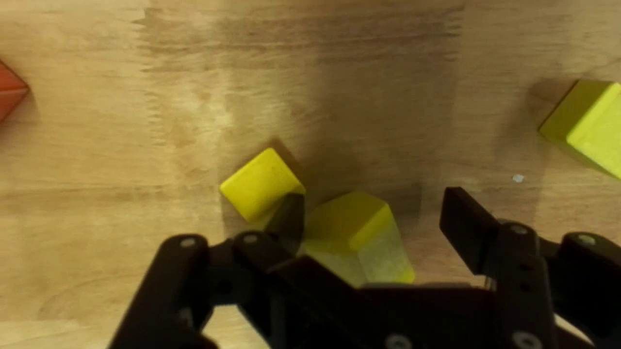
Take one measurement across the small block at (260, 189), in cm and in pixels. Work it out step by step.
True span ≈ 3.0 cm
Edges: (236, 209), (289, 167)
Span in pixels = √((289 − 236)² + (209 − 167)²) = 68 px
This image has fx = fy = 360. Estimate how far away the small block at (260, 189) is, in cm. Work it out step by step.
Depth = focal length × true span ÷ span in pixels = 360 × 3.0 ÷ 68 = 15.9 cm
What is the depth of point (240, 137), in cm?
16.3
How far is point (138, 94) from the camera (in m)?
0.155
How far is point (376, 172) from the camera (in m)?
0.169
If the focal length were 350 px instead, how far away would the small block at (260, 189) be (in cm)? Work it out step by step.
Depth = focal length × true span ÷ span in pixels = 350 × 3.0 ÷ 68 = 15.4 cm
